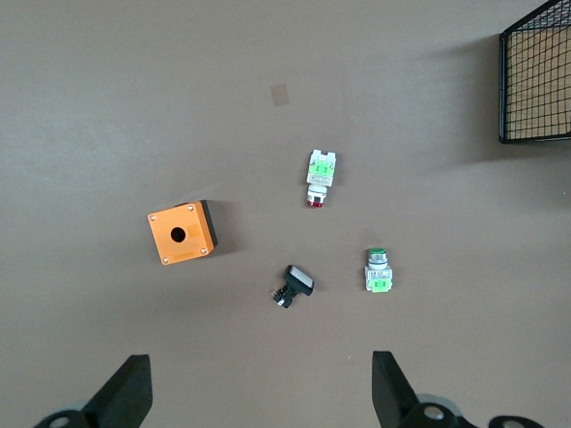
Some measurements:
Question: What distance separates the point at (164, 339) from the camera?
Answer: approx. 62.8 cm

Question: How much distance lies between the point at (546, 252) and the point at (402, 276), point to point?
Answer: approx. 22.6 cm

Question: Is the point at (14, 14) less than 140 cm away from where the picture was taken?
Answer: yes

Question: How far is the point at (546, 252) from me, looking through this camera?
Answer: approx. 57.7 cm

Question: If I'm looking through this camera, how far away is the point at (262, 214)?
Answer: approx. 59.0 cm

Question: So how far is the point at (20, 291) from the point at (262, 214)?
Answer: approx. 43.1 cm

